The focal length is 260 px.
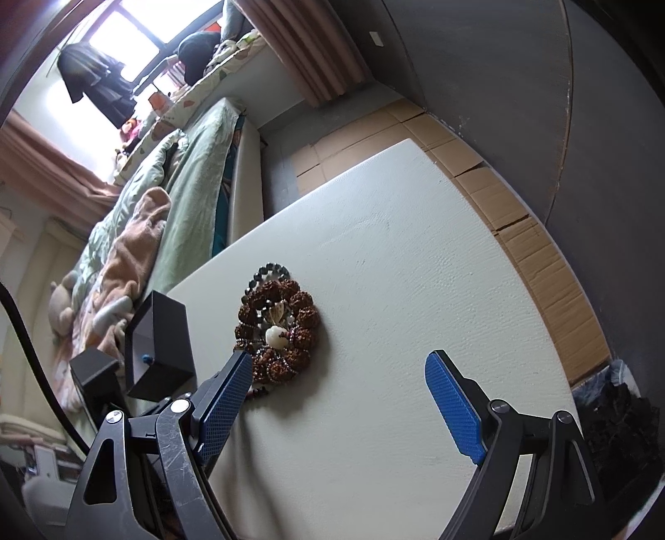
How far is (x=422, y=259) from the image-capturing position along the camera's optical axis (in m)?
0.187

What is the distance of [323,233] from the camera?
247 mm

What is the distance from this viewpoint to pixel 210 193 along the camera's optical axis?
25.11 inches

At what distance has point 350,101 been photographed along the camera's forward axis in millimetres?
1211

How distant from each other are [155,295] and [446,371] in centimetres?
33.7

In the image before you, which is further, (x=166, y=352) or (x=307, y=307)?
(x=166, y=352)

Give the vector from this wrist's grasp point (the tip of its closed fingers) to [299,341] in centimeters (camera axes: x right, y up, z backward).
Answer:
(-3.0, -0.6, -6.5)

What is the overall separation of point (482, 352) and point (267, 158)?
1.506 meters

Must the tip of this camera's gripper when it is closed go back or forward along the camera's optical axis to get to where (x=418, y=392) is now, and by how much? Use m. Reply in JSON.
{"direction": "forward", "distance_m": 0.023}

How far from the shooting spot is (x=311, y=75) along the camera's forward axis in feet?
3.482

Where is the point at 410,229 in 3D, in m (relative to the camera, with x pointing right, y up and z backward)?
(0.061, 0.046, -0.201)

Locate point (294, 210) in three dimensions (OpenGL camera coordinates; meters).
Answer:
(-0.049, 0.087, -0.284)

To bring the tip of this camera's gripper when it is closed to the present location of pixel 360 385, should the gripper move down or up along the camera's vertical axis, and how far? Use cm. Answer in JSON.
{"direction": "down", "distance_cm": 3.4}

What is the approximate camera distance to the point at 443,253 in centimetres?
18.0

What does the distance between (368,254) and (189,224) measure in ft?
1.574

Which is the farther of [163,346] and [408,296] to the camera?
[163,346]

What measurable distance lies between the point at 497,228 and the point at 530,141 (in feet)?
0.853

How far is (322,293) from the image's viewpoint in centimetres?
22.0

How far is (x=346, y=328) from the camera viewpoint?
19.7cm

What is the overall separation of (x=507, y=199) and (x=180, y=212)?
0.880 m

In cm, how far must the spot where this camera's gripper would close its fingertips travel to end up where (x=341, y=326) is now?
7.1

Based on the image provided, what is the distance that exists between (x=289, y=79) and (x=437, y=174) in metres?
1.548

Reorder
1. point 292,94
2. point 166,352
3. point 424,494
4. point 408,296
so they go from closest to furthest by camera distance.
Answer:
1. point 424,494
2. point 408,296
3. point 166,352
4. point 292,94

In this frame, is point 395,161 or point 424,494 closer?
point 424,494

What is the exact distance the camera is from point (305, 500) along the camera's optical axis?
149mm

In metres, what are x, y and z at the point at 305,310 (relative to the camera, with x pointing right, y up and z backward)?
(-0.024, -0.019, -0.203)

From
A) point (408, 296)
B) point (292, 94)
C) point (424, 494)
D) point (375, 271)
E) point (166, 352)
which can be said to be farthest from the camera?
point (292, 94)
